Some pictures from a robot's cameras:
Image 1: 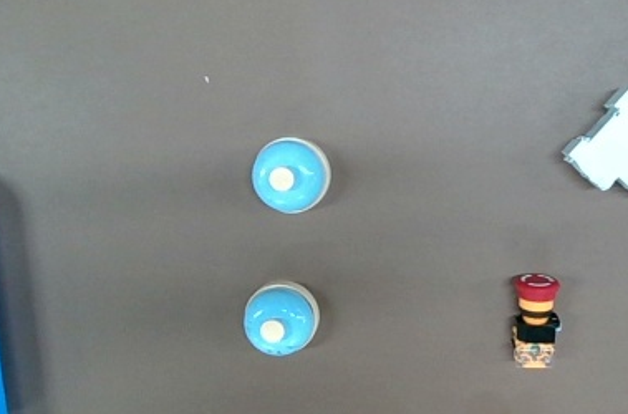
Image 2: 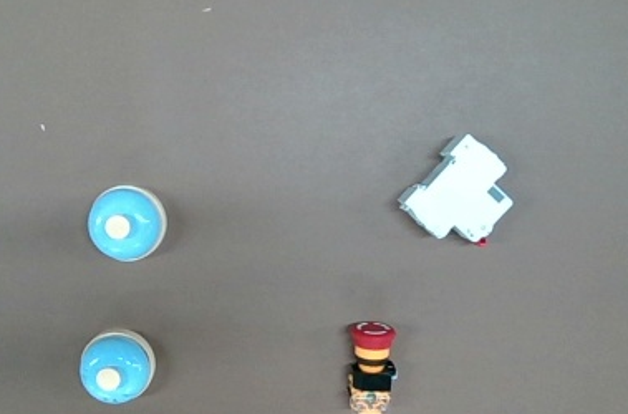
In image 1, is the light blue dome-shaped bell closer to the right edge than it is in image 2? Yes
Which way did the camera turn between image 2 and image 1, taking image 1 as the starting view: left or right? Right
